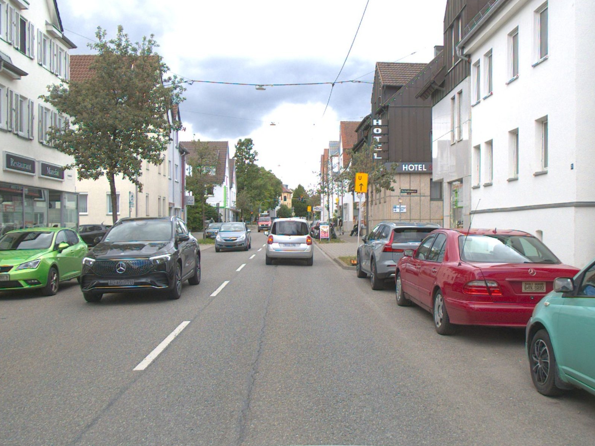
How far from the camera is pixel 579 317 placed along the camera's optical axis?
4904mm

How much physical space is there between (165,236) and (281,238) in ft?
21.4

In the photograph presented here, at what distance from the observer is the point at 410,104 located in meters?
38.6

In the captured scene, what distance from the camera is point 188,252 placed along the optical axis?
515 inches

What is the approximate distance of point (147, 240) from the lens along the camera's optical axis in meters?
14.3

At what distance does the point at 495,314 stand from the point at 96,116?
1565 centimetres

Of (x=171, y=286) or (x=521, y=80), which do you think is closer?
(x=171, y=286)

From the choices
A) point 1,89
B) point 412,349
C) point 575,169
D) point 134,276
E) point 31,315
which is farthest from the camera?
point 1,89

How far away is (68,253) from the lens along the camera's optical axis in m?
14.3

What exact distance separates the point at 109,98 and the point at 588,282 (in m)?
19.2

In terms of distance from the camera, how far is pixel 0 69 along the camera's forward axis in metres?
19.4

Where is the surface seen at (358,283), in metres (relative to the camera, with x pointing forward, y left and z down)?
(15.45, -1.54, 1.46)

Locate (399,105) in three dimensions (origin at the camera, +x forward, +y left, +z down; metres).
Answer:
(38.56, -6.45, -7.14)

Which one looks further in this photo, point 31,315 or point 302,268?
point 302,268

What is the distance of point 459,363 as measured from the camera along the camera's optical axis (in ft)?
21.7

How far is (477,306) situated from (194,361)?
3.42 metres

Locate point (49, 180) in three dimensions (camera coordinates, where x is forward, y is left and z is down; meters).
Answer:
(23.83, 9.66, -1.57)

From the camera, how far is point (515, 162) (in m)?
17.9

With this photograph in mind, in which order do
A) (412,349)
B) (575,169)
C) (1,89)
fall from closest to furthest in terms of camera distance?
1. (412,349)
2. (575,169)
3. (1,89)

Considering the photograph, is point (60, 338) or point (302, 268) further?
point (302, 268)

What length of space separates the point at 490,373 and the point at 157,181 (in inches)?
1518

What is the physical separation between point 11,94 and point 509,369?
19240 millimetres

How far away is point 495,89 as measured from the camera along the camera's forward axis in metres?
19.1
